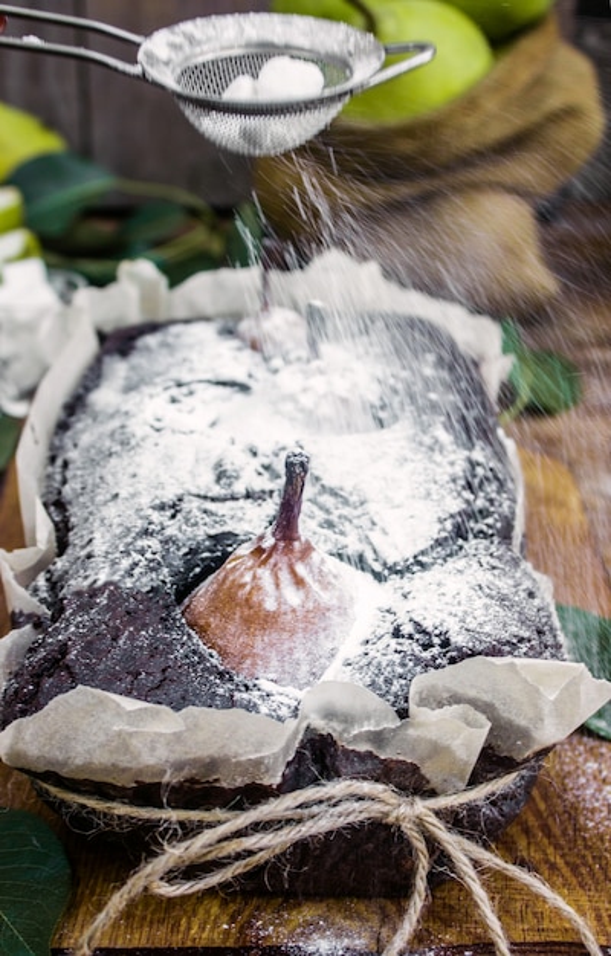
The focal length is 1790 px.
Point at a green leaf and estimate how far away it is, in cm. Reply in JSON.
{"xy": [58, 190], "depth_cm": 75.8}
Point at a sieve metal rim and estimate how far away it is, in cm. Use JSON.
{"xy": [260, 40], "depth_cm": 51.3}
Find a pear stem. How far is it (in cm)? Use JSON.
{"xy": [292, 497], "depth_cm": 43.5}
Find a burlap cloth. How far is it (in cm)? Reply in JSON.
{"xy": [451, 179], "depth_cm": 68.1}
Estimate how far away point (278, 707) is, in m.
0.415
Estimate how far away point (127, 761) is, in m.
0.407
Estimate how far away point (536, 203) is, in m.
0.678
